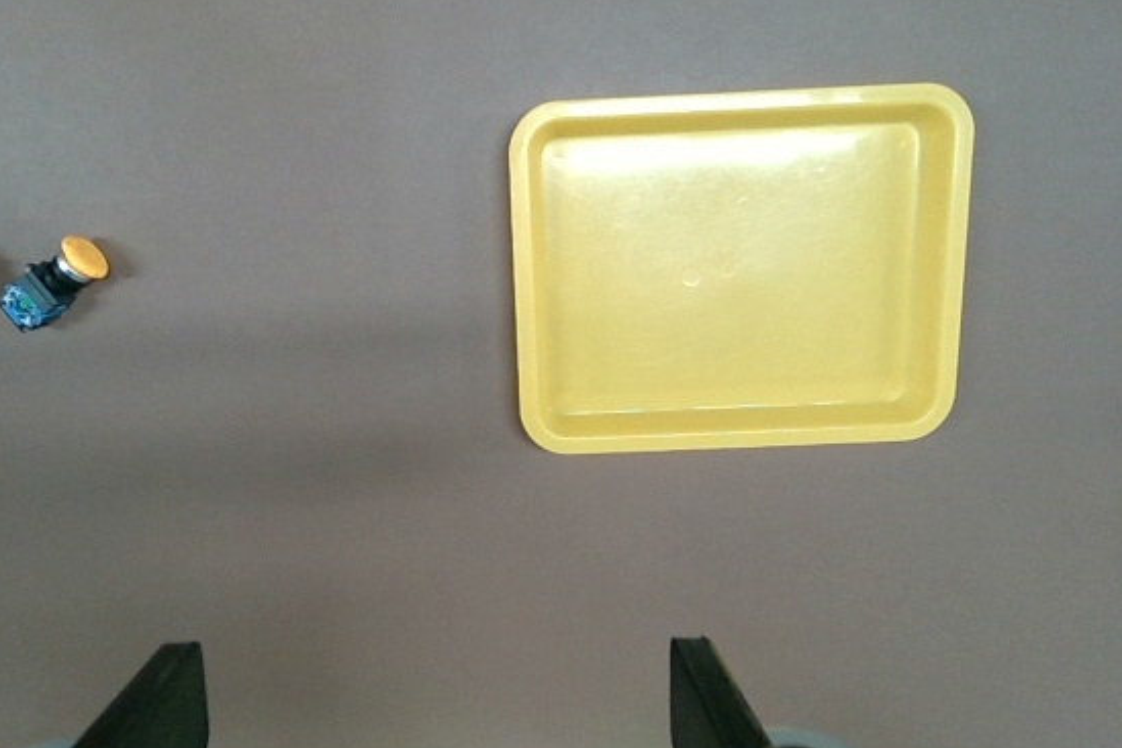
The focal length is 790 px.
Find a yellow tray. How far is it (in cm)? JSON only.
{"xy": [738, 262], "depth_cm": 60.9}
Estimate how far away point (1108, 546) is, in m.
0.649
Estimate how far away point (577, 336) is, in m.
0.626
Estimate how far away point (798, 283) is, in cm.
61.1
